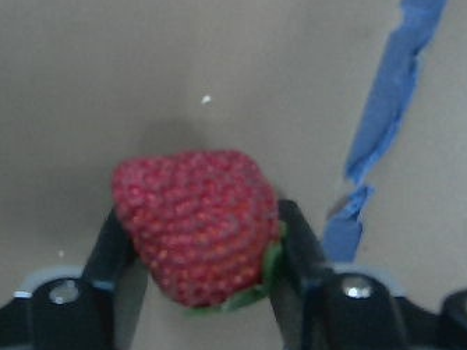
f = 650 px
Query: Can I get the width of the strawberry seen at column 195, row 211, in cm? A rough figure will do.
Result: 3
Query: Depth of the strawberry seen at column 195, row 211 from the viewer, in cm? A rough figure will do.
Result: 13
